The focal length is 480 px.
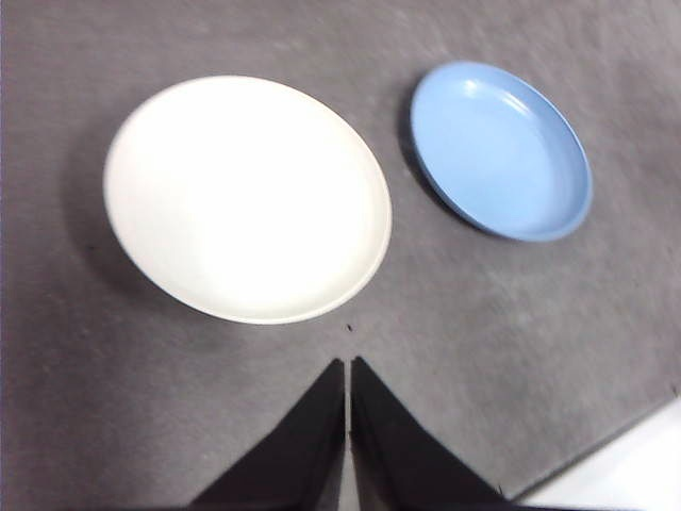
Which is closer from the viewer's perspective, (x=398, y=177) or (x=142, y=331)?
(x=142, y=331)

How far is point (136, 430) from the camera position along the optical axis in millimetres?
283

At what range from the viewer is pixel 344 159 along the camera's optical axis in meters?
0.403

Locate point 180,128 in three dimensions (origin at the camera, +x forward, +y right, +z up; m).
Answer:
(0.357, -0.124, 0.094)

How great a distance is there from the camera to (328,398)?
0.323 feet

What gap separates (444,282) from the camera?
40.6 centimetres

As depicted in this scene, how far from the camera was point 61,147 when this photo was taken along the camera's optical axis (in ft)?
1.101

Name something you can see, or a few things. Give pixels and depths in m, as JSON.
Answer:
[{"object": "white plate", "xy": [246, 198], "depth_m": 0.367}]

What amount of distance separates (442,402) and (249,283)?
16.7 cm

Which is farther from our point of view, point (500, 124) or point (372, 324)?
point (500, 124)

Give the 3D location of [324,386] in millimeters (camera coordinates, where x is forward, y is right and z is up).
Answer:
(104, -5, -28)

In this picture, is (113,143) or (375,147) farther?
(375,147)

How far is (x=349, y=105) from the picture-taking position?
1.473 feet

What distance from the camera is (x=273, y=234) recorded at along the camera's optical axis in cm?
36.3

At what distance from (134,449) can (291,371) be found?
0.103m

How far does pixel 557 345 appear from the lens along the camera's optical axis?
1.383ft

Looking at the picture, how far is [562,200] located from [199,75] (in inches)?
14.14

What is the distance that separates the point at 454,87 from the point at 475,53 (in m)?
0.087
